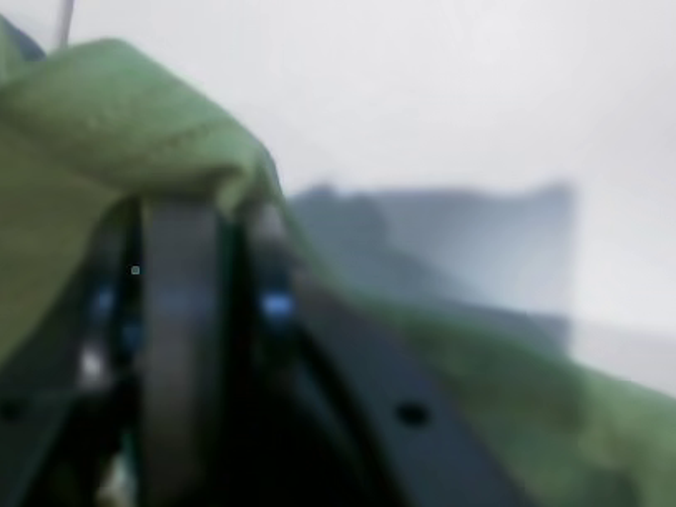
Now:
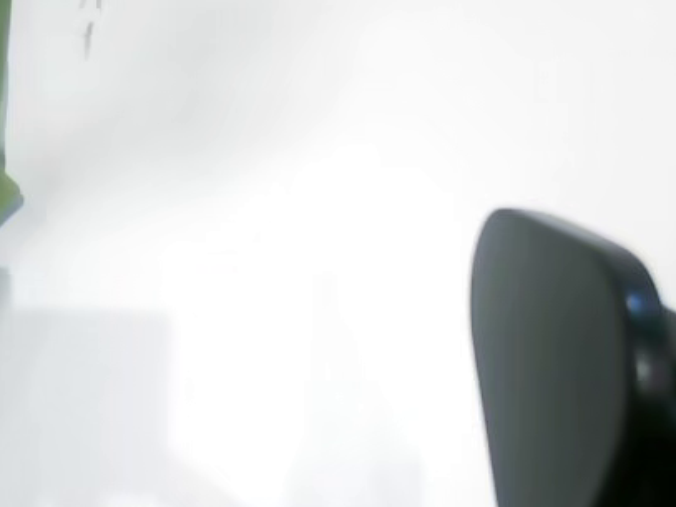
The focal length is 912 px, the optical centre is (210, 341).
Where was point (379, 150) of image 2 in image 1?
out of view
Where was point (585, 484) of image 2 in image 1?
on the gripper
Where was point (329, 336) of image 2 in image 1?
out of view
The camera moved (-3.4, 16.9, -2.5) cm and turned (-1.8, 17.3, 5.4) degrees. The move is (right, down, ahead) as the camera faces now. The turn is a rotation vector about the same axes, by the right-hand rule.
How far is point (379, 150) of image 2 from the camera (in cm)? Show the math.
Match in image 1: out of view, so can't triangulate
Depth by eye ≈ 20.5 cm
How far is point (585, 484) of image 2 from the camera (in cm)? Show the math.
Match in image 1: it moves with the camera, so can't triangulate
Depth by eye ≈ 8.1 cm
